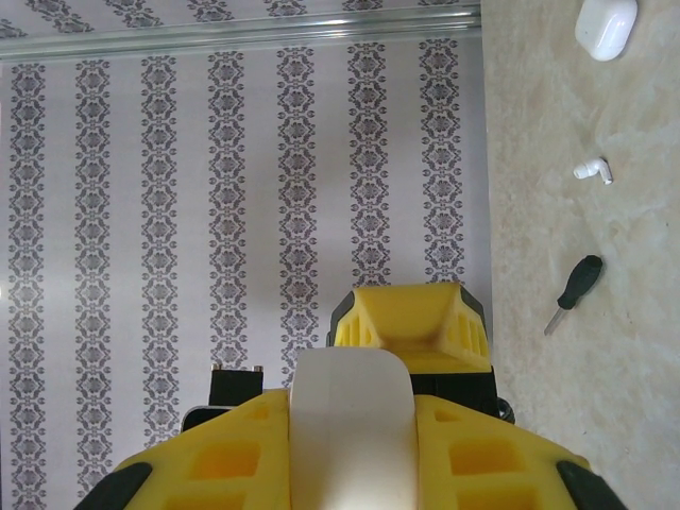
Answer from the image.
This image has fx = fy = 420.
### dist the surface at (408, 265) to the surface at (431, 422)? Tell me briefly.
They're about 69.7 cm apart.

### Distance of the surface at (408, 265) from the lens? Tell me briefly.
Somewhere near 76.4 cm.

### Please report the distance between the lens and the surface at (157, 425). Tell me briefly.
79.6 cm, roughly.

### Answer this for the image: the surface at (311, 75) closer to the camera than the surface at (544, 306)? Return a boolean.
false

### Range to the surface at (627, 22)? Tell me briefly.
The camera is 29.5 cm from the surface at (627, 22).

### Please determine how far apart the surface at (627, 22) and the surface at (311, 75) are. Tell me briefly.
Around 58.5 cm, point to point.

